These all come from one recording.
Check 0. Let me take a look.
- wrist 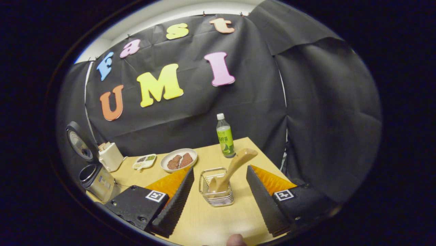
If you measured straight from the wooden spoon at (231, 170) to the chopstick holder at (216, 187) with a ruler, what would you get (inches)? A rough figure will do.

3 in

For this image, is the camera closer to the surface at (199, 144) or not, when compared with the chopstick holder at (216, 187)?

no

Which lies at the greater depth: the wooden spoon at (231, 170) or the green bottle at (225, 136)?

the green bottle

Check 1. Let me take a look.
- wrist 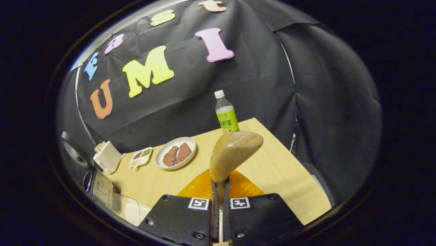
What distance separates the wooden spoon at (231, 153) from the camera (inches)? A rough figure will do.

3 in

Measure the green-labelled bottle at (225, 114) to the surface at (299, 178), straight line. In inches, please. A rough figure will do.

11 in

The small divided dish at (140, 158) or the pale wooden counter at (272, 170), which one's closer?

the pale wooden counter

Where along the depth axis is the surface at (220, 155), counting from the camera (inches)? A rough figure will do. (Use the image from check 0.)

20 in

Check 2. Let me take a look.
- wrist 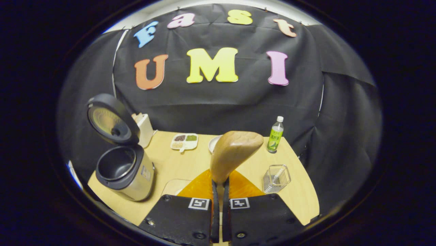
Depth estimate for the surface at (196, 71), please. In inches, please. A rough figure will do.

26 in

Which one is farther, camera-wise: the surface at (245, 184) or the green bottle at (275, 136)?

the green bottle at (275, 136)

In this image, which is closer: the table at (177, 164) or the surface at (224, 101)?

the table at (177, 164)

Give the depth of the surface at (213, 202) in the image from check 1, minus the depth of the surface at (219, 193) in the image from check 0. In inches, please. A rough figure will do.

-5 in

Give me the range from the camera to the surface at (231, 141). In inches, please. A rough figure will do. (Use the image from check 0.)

18 in

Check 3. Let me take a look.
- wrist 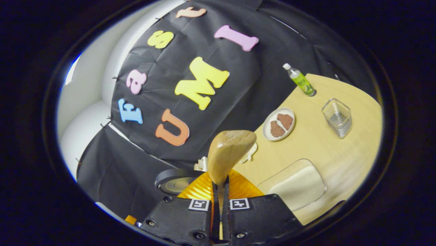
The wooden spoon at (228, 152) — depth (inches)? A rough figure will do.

3 in

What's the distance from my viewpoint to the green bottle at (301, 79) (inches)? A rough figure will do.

13 in

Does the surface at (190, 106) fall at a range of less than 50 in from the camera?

yes

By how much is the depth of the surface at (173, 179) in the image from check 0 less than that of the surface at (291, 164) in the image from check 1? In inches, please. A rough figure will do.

5 in

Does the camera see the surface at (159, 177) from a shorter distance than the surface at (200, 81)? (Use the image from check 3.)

yes

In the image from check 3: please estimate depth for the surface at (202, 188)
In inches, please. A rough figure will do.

4 in

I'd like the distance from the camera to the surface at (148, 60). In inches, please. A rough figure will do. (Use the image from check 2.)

22 in

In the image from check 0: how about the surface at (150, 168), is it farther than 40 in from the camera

no

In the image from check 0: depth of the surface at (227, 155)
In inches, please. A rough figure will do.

19 in

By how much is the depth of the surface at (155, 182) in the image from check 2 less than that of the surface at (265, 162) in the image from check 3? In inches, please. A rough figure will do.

5 in

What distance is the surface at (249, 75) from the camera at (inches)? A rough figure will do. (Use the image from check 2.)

26 in

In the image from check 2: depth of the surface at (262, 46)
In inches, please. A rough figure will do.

22 in

